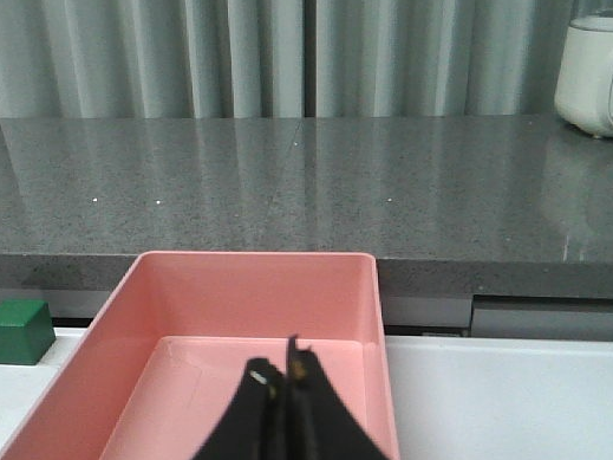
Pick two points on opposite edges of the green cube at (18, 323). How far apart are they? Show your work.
True size ≈ 6.6 cm
Edges: (18, 299), (18, 363)
Apparent size = 363 - 299 = 64 px
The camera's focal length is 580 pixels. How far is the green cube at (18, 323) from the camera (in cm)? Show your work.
Depth = focal length × true size / apparent size = 580 × 6.6 / 64 = 59.8 cm
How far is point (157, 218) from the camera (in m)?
0.709
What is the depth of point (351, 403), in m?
0.528
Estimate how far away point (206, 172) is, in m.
0.867
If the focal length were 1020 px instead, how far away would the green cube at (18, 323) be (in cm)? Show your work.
Depth = focal length × true size / apparent size = 1020 × 6.6 / 64 = 105.2 cm
